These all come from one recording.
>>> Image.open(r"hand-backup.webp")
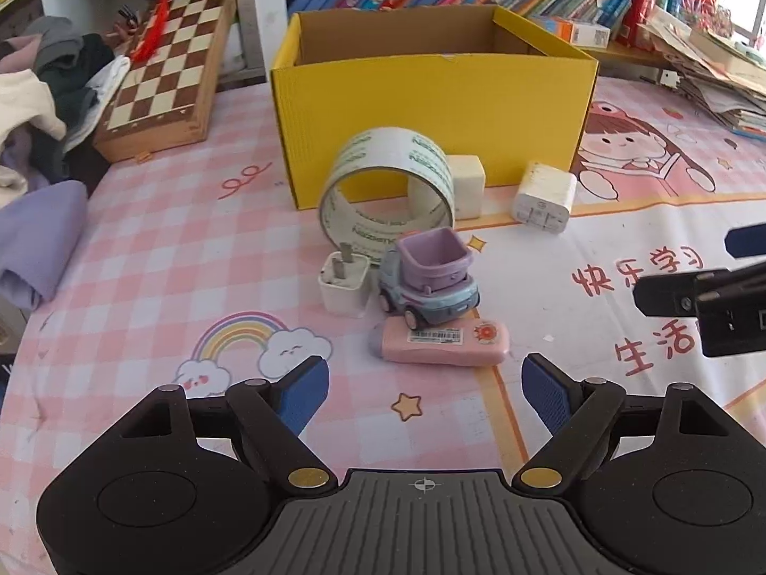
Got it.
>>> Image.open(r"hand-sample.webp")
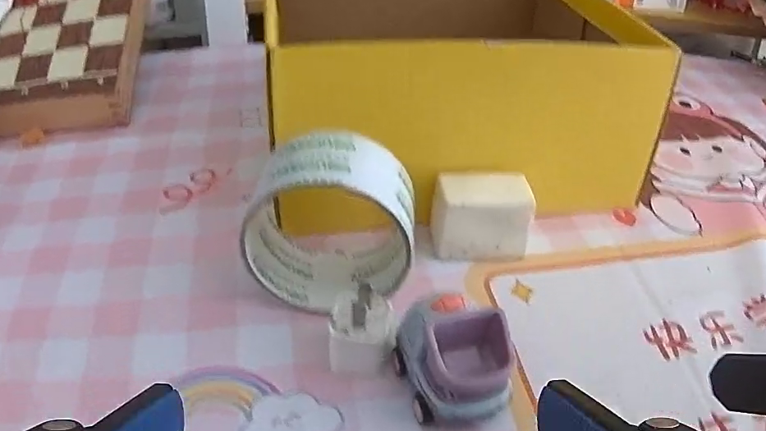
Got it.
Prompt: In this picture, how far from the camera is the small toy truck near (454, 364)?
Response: 25.4 cm.

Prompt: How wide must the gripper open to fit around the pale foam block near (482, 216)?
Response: roughly 5.9 cm

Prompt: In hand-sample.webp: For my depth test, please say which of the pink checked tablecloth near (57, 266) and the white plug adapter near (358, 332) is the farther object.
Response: Looks like the pink checked tablecloth.

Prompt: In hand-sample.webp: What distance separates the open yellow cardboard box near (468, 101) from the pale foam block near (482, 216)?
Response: Just about 6.3 cm.

